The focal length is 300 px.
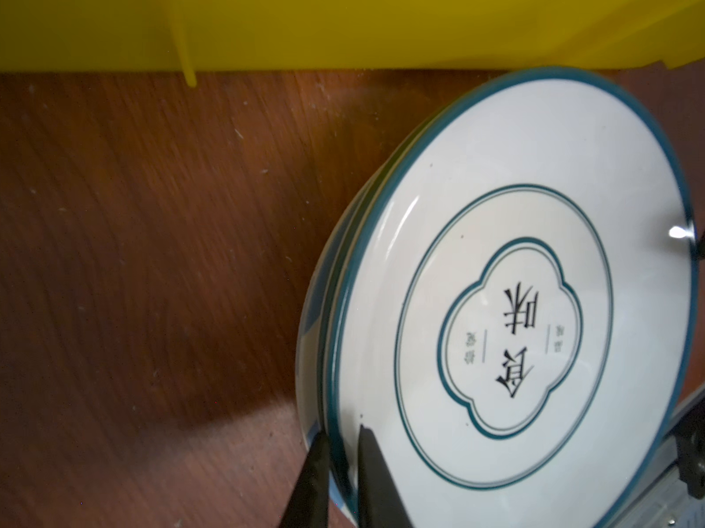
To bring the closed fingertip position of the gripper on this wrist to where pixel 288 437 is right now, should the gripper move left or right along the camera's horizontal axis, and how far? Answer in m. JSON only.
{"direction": "left", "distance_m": 0.025}

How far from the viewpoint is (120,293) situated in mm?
99

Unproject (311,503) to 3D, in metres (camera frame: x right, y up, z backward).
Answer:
(-0.009, -0.050, -0.064)

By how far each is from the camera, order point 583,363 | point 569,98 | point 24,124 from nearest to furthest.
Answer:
point 24,124
point 569,98
point 583,363

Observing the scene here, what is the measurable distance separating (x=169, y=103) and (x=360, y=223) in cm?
7.6

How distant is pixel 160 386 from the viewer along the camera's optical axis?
0.346ft

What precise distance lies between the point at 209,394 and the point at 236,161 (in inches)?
3.26

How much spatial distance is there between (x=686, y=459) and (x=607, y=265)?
234 millimetres

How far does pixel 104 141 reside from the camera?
0.095 meters

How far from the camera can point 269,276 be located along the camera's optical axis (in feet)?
0.383

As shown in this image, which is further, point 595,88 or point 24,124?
point 595,88

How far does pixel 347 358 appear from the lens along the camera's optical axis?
0.300 feet

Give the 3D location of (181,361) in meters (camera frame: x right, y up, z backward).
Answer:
(-0.063, -0.034, -0.108)

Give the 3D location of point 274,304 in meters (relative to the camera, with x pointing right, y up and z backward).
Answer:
(-0.031, -0.015, -0.119)

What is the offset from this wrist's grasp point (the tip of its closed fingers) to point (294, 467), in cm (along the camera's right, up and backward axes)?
(-2.3, -2.9, -3.5)

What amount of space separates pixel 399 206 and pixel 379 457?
0.068m

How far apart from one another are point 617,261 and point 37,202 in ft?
0.782

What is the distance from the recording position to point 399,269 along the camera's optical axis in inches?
4.09

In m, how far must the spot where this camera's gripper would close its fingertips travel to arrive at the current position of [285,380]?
0.040

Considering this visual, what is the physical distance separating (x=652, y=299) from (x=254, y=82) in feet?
0.700

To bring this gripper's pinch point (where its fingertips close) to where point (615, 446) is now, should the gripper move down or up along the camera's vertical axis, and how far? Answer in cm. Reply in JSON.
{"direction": "down", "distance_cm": 3.8}

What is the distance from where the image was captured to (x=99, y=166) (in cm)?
9.5

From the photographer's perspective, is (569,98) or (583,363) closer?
(569,98)

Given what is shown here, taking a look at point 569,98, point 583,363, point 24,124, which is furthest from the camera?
point 583,363

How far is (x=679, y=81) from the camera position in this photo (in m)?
0.206

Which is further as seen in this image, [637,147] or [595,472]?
[595,472]

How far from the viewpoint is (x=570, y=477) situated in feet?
0.505
